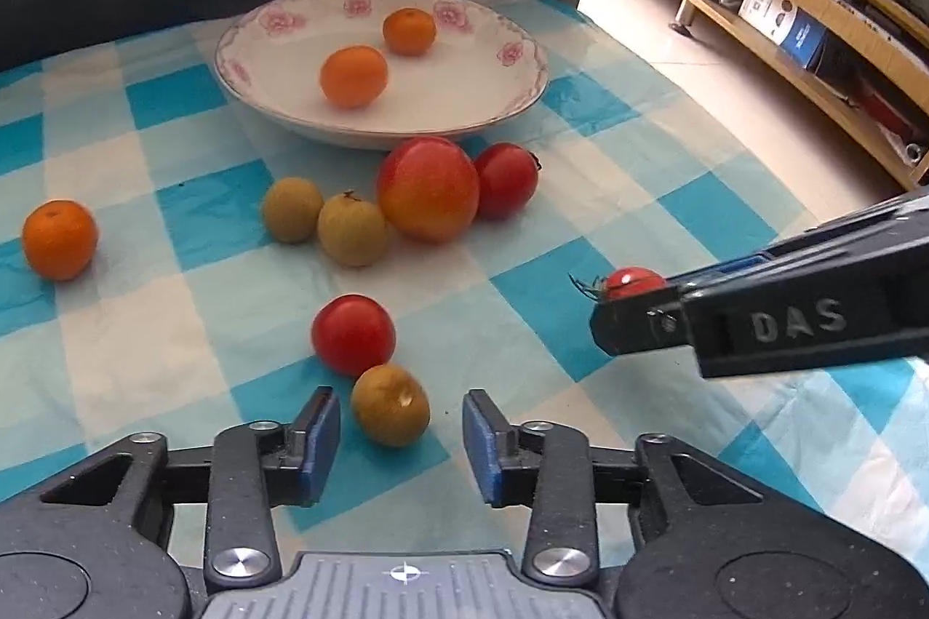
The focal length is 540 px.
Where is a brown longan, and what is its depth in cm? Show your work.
Pixel: (390, 405)
Edge pixels: (366, 371), (416, 441)
Apparent size = sqrt((416 - 366)**2 + (441 - 371)**2) = 86 px
True size ~ 2.6 cm
Depth = focal length * true size / apparent size = 540 * 2.6 / 86 = 16.3 cm
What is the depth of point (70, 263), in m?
0.185
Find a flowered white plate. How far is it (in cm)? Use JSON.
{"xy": [261, 25], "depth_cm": 30.0}
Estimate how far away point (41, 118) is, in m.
0.263
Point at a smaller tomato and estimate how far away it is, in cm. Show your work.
Pixel: (506, 181)
Edge pixels: (505, 143), (512, 216)
Apparent size = sqrt((512 - 505)**2 + (216 - 143)**2) = 73 px
True size ~ 3.3 cm
Depth = focal length * true size / apparent size = 540 * 3.3 / 73 = 24.4 cm
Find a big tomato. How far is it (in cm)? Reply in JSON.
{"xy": [428, 188], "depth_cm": 20.7}
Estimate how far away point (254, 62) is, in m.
0.285
